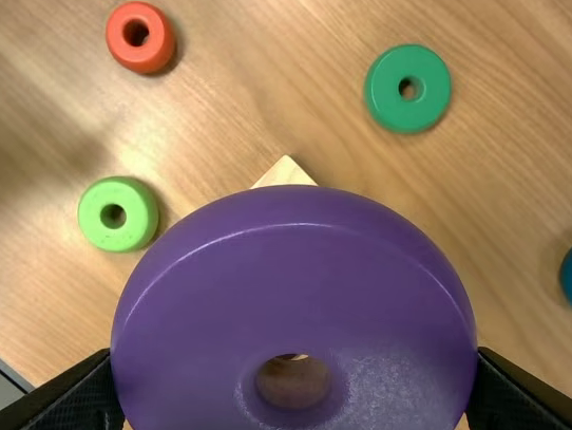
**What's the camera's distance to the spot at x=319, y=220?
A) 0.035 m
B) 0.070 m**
B

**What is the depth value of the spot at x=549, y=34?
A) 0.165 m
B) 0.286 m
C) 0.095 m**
B

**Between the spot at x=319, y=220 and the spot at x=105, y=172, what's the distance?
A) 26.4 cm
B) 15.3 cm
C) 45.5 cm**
A

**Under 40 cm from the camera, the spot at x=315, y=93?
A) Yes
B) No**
A

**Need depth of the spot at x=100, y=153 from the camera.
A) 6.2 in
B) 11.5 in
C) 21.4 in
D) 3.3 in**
B

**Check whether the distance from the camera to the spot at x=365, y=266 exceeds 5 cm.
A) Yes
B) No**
A

